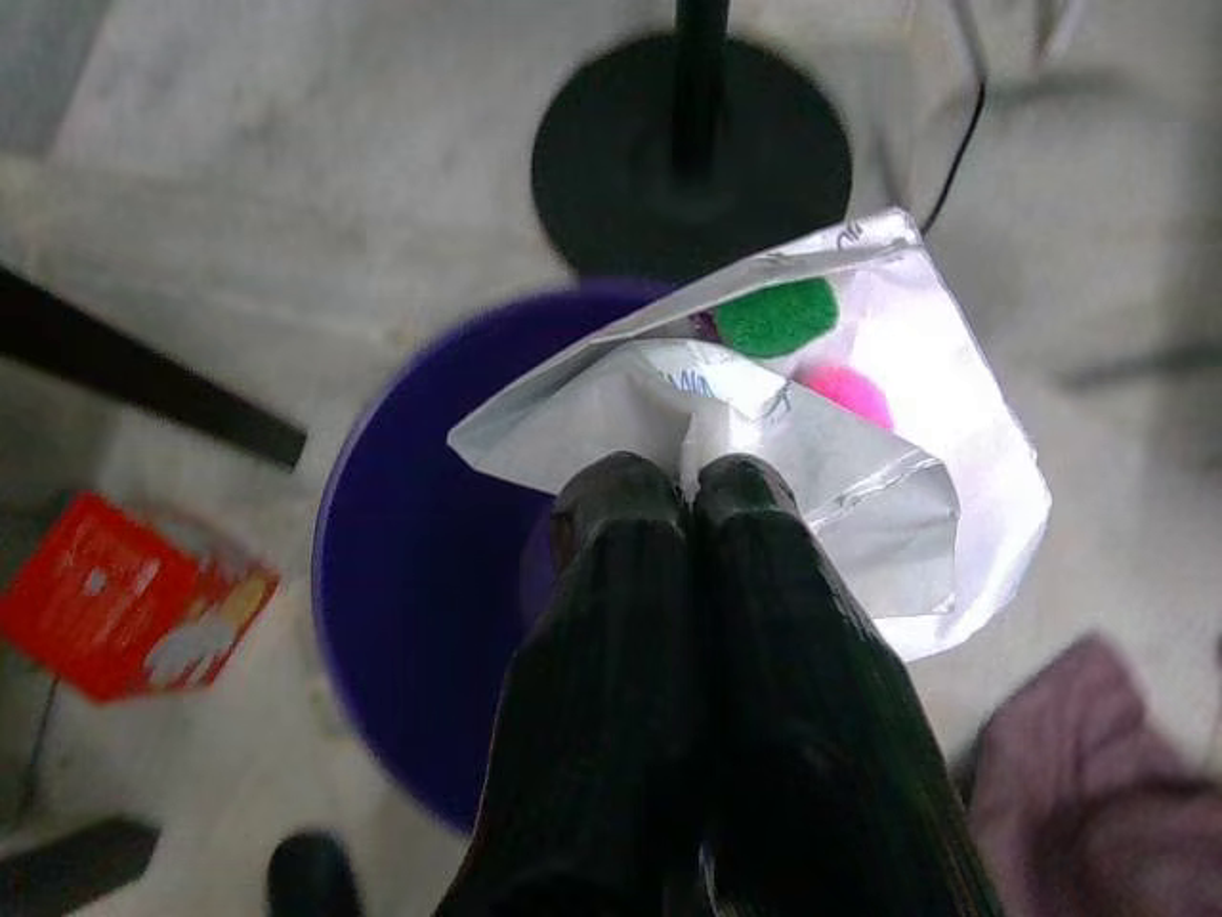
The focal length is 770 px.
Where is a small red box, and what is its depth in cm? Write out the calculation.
Pixel: (128, 602)
Opposite edges: (44, 540), (222, 662)
Span in pixels = √((222 − 44)² + (662 − 540)²) = 216 px
Real span ≈ 15.3 cm
Depth = focal length × real span ÷ span in pixels = 770 × 15.3 ÷ 216 = 54.5 cm
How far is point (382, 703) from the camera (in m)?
0.35
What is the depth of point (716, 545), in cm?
7.3
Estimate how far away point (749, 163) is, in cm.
66.1
